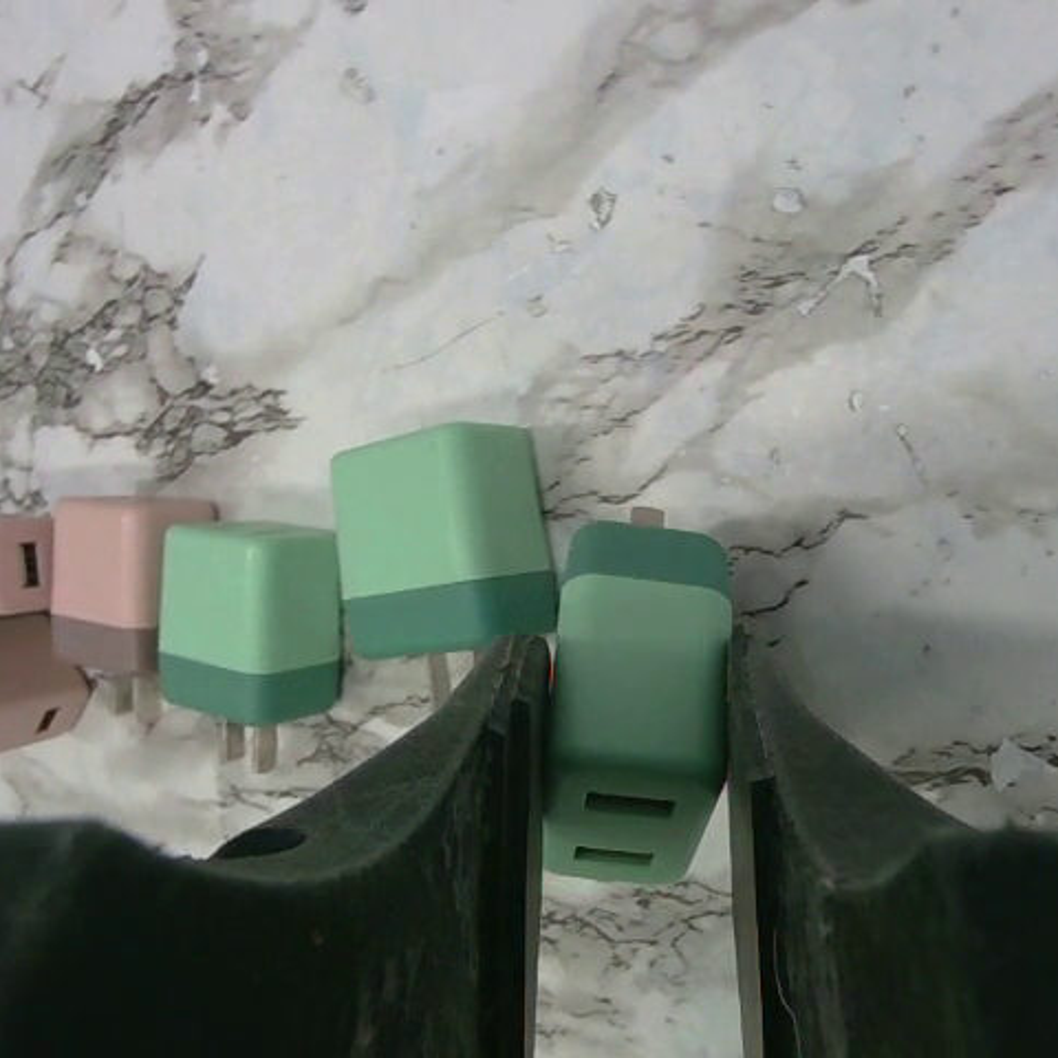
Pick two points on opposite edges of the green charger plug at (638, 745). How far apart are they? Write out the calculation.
Physical size ≈ 5.7 cm
Edge pixels: (627, 881), (656, 525)
Size in pixels = √((656 − 627)² + (881 − 525)²) = 357 px
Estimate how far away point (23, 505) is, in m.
0.314
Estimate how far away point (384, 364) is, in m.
0.230
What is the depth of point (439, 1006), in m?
0.068
